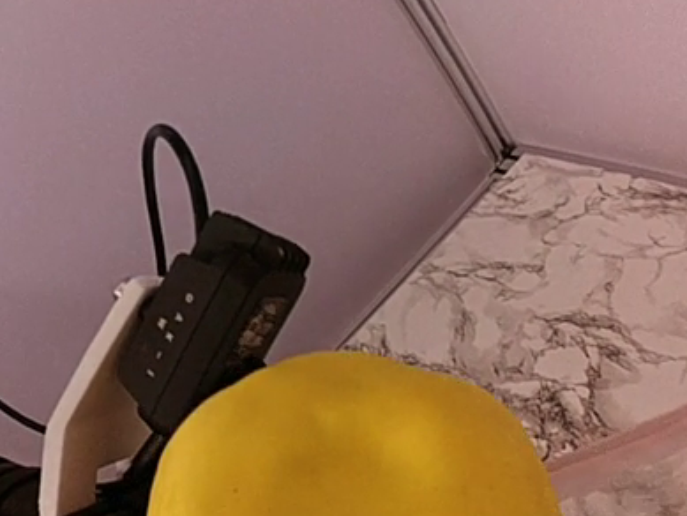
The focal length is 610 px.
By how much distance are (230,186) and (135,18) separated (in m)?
0.224

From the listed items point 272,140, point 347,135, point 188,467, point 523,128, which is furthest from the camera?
point 523,128

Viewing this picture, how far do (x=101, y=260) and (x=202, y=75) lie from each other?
9.34 inches

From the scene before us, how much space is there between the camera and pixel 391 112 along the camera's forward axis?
0.786m

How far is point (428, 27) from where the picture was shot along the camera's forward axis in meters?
0.764

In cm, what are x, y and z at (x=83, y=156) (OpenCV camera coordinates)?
(-28.1, -11.2, 61.4)

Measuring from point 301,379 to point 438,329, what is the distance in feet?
1.926

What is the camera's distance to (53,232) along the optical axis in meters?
0.617

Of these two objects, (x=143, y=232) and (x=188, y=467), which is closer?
(x=188, y=467)

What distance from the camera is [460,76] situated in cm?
80.1

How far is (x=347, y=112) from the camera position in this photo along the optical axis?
0.756 m

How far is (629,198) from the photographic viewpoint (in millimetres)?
622

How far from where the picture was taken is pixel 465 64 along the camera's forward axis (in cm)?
79.4

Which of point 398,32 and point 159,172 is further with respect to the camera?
point 398,32

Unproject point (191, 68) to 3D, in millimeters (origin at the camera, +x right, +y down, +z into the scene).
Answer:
(-169, -213, 648)

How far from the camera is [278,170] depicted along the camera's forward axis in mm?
727

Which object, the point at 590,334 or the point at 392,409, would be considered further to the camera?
the point at 590,334

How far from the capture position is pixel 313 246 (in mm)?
774

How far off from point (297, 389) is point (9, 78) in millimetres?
617

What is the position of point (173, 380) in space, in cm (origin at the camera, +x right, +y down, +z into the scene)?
(-3.9, 2.8, 13.5)

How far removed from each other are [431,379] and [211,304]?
6.0cm

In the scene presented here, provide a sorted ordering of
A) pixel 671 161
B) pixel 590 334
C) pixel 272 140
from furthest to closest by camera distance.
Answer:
pixel 272 140
pixel 671 161
pixel 590 334
